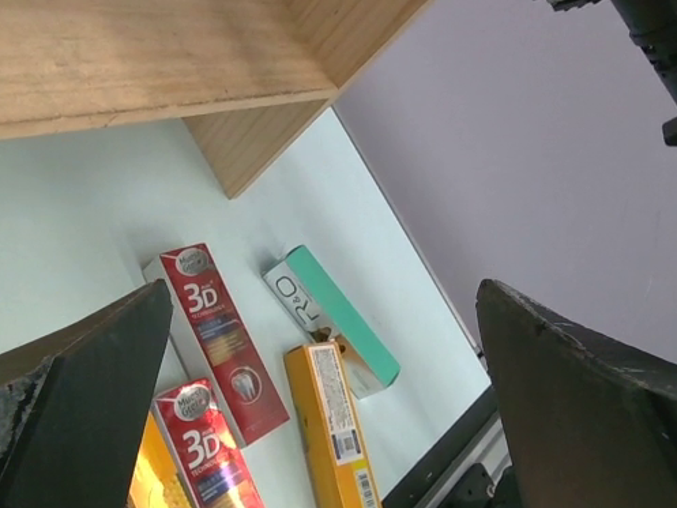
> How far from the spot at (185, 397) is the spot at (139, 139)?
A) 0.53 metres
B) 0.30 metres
B
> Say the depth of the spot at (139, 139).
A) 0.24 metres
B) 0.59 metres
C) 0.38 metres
B
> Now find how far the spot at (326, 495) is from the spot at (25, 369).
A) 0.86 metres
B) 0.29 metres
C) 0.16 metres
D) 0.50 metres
D
